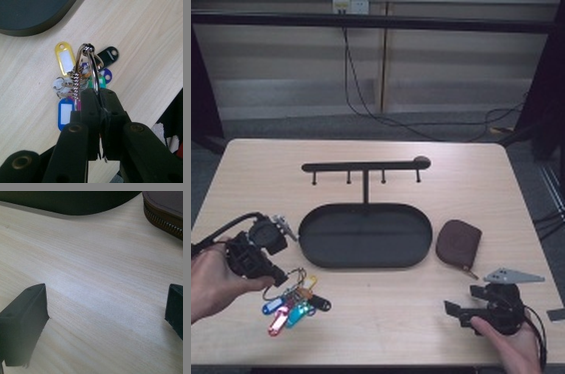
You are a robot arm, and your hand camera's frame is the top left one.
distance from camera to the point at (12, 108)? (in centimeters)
roughly 21.4 centimeters
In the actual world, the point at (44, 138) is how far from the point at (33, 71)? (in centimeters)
roughly 9.2 centimeters
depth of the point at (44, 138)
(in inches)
roughly 8.7 inches
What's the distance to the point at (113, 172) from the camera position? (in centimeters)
roughly 23.4 centimeters
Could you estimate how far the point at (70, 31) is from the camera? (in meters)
roughly 0.217 meters
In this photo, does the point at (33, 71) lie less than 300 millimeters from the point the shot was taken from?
yes
